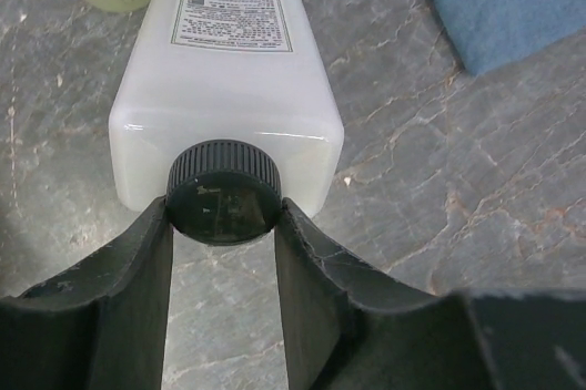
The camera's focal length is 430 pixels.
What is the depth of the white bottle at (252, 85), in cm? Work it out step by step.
Real span ≈ 7.9 cm
Endpoints: (122, 82), (330, 88)
Span in the image = √((330 - 122)² + (88 - 82)²) = 208 px
Distance from the camera = focal length × real span / span in the image = 430 × 7.9 / 208 = 16.3 cm
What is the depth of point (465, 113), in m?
0.289
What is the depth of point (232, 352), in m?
0.294
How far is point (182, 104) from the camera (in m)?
0.152
